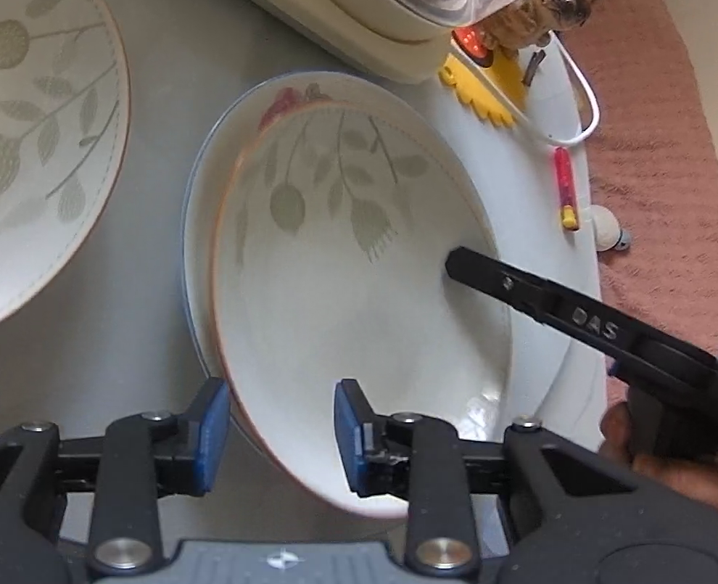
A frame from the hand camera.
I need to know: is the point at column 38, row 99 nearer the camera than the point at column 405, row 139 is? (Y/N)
Y.
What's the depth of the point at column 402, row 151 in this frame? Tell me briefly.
Roughly 27.8 centimetres.
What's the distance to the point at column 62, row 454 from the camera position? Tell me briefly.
Roughly 8.9 centimetres.
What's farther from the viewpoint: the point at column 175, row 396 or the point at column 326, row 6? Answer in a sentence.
It's the point at column 326, row 6.
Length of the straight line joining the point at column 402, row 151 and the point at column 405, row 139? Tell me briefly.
0.6 centimetres or so.
